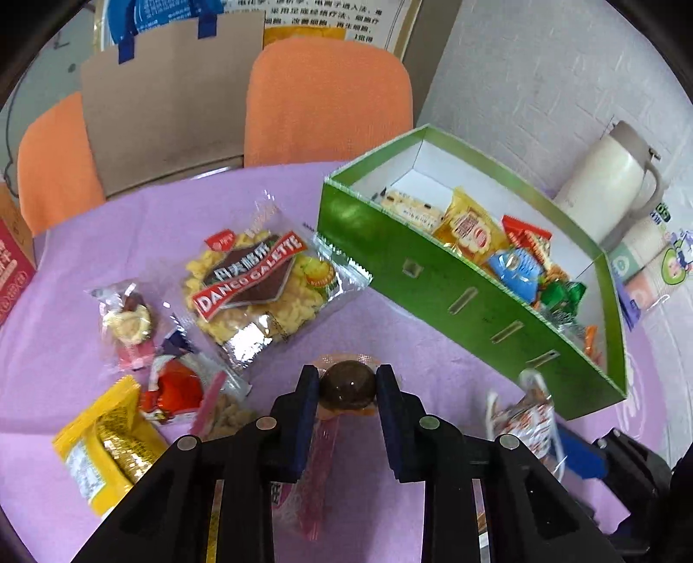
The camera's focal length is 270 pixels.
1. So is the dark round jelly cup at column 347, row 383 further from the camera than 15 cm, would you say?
nope
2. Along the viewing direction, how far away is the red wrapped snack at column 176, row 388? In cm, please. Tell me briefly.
9.5 cm.
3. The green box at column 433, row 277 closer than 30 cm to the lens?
yep
